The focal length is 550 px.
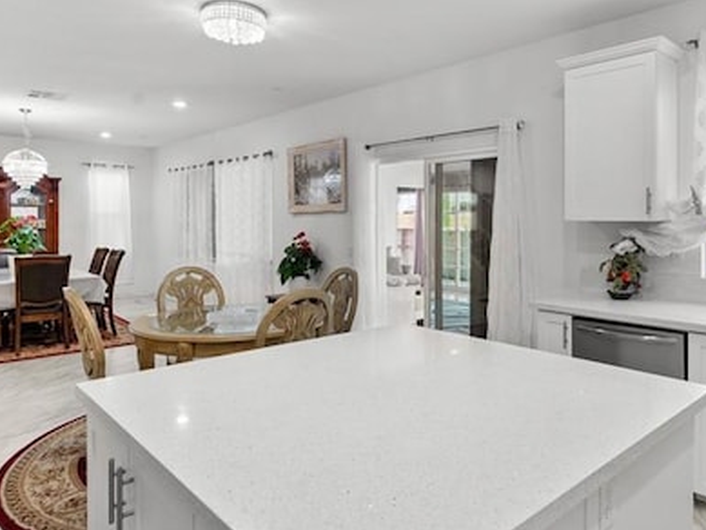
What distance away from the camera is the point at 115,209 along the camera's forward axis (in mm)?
9153

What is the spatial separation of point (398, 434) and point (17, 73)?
495 centimetres

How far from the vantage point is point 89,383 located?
5.50 ft

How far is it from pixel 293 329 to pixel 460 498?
2075 mm

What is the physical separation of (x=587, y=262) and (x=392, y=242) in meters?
2.04

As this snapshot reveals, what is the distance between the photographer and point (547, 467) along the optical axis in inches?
39.4

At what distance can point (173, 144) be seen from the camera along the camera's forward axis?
345 inches

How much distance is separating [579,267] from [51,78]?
15.1 ft

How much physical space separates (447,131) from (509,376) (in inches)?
119

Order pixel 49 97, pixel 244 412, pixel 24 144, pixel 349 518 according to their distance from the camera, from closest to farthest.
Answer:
pixel 349 518 → pixel 244 412 → pixel 49 97 → pixel 24 144

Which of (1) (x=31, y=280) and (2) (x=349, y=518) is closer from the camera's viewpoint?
(2) (x=349, y=518)

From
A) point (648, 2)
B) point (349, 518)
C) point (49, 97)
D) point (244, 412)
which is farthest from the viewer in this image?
point (49, 97)

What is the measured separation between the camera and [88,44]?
12.8 ft

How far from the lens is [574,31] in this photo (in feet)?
11.0

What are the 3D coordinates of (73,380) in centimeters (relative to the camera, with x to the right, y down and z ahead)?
(-230, 94, 495)

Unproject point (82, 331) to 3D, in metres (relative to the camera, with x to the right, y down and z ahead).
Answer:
(-1.28, 0.31, 2.81)

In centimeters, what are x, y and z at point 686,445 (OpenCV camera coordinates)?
(86, 46, 136)

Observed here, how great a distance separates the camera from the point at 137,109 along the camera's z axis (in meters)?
6.17

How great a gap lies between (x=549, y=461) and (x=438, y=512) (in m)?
0.28

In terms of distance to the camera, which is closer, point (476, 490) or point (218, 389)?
point (476, 490)

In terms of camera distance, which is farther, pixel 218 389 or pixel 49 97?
pixel 49 97

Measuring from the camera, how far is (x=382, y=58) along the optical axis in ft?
13.5

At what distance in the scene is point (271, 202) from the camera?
6402 mm
